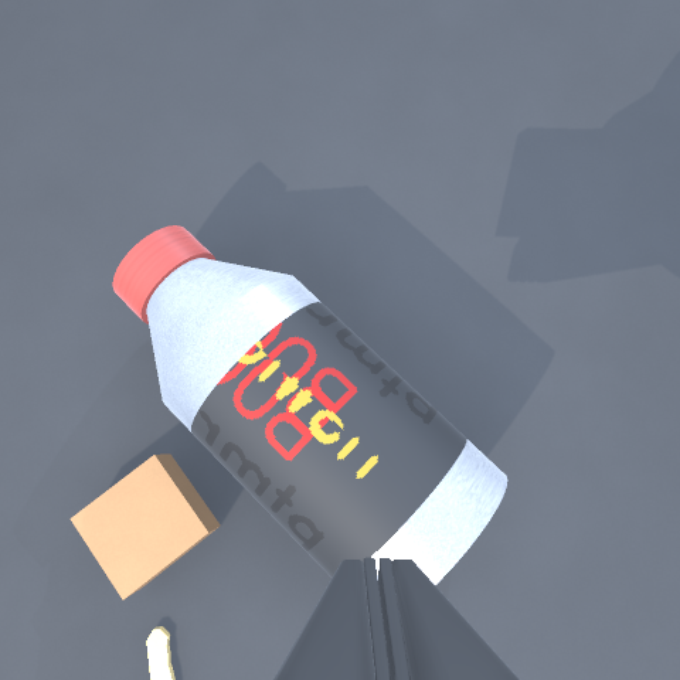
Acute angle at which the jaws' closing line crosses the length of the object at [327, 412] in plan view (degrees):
45°
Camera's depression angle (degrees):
79°
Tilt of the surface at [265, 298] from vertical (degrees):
57°
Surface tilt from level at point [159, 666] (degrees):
0°
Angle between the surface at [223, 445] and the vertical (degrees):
37°
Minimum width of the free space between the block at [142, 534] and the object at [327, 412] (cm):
1.7 cm
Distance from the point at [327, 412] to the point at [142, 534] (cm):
7.9 cm
